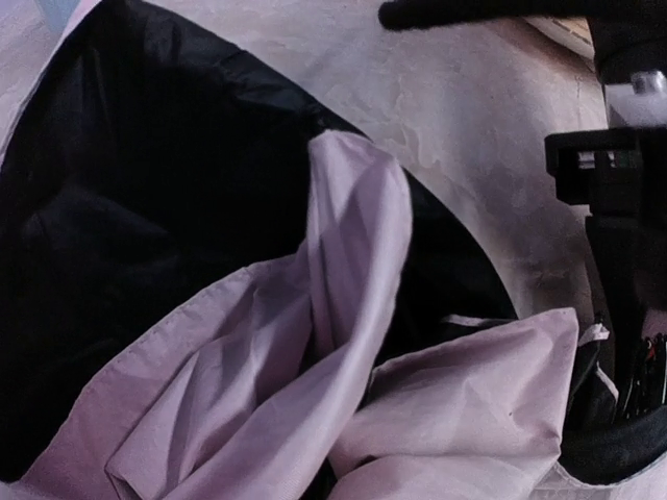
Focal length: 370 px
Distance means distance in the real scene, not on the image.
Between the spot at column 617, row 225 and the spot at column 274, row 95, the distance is 0.156 m.
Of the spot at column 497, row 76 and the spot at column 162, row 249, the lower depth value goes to the spot at column 162, row 249.
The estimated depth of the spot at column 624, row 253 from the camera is 0.090 m.
